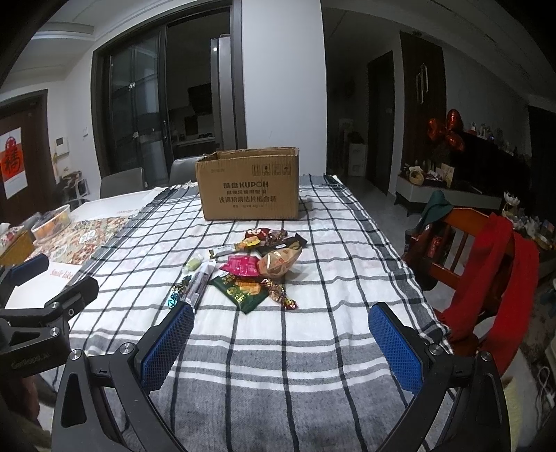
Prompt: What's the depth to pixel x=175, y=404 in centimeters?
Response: 15

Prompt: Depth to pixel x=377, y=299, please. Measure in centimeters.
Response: 28

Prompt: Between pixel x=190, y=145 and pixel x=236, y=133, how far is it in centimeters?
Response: 224

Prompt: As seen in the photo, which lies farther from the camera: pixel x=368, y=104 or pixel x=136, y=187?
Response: pixel x=368, y=104

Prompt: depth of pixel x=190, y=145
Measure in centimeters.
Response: 322

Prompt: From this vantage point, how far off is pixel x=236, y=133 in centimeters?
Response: 151

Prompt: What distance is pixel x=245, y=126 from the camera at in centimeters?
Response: 141

